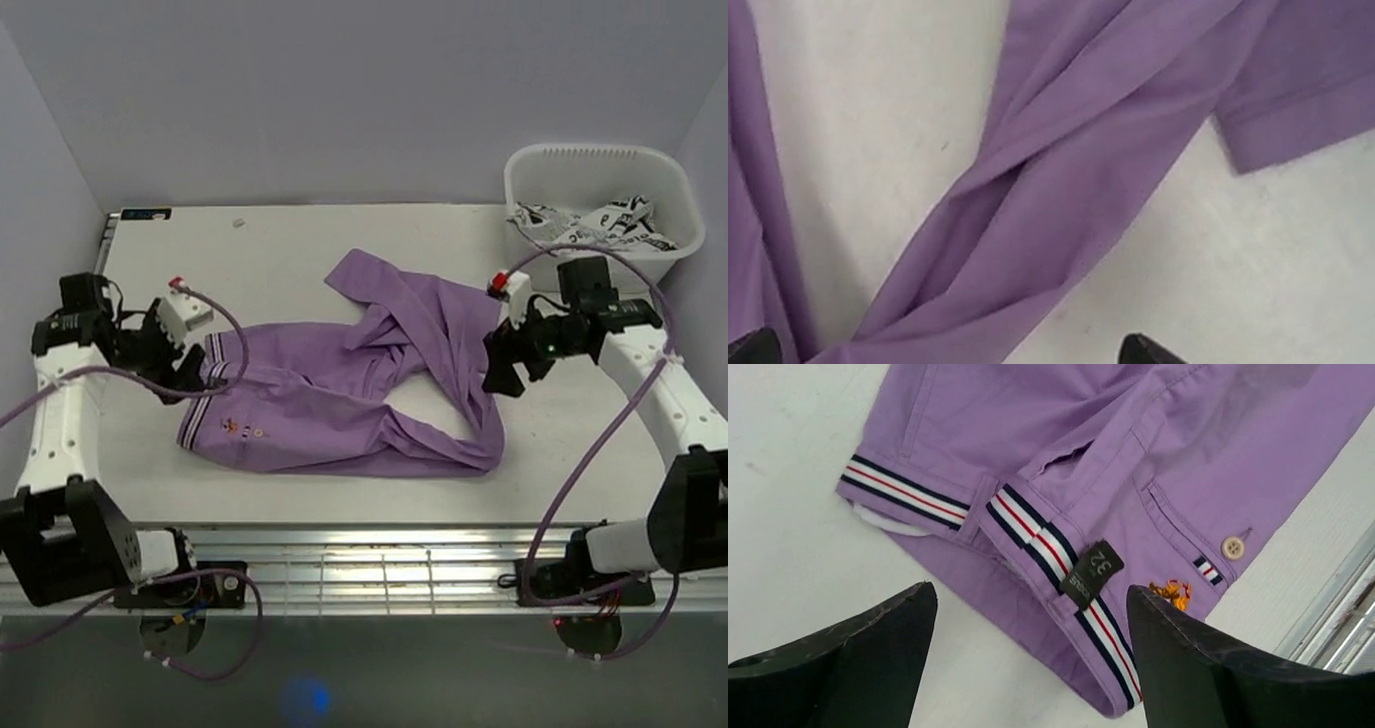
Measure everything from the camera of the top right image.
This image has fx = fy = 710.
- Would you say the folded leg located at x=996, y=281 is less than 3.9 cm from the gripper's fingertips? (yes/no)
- No
